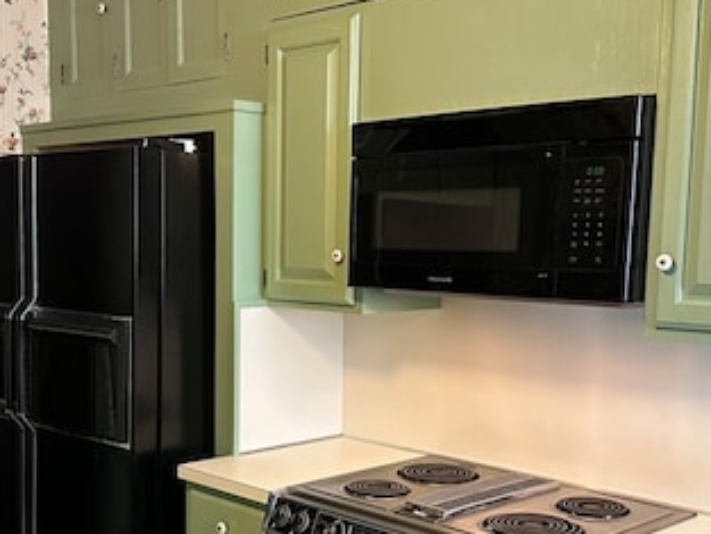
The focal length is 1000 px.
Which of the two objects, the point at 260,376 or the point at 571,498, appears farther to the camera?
the point at 260,376

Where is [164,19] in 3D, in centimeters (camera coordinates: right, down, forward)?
(-62, -80, 333)

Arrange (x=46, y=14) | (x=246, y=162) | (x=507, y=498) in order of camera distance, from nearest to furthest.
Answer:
(x=507, y=498) → (x=246, y=162) → (x=46, y=14)

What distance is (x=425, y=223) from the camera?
8.01 feet

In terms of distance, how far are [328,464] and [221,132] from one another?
97 cm

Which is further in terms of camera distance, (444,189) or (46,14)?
(46,14)

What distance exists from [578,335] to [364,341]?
73 centimetres

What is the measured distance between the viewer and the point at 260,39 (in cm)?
301

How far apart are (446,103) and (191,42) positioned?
1.15 m

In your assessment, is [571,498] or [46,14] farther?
[46,14]

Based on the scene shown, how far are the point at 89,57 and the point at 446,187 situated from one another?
178cm

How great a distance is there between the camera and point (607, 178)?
6.90 ft

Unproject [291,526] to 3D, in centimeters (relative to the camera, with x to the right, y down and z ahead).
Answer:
(-15, 62, 236)

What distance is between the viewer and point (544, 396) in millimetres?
2618

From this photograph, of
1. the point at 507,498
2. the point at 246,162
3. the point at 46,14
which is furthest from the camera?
the point at 46,14

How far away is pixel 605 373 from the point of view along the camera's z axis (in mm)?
2498

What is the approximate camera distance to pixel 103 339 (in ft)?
9.14

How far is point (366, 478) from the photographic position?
256 cm

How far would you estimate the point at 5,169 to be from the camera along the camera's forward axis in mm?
3152

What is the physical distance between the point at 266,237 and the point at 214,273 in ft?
0.63

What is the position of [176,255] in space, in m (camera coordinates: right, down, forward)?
(-0.51, -0.03, 2.82)

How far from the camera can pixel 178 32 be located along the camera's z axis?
129 inches

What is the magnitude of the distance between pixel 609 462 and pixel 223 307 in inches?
44.5
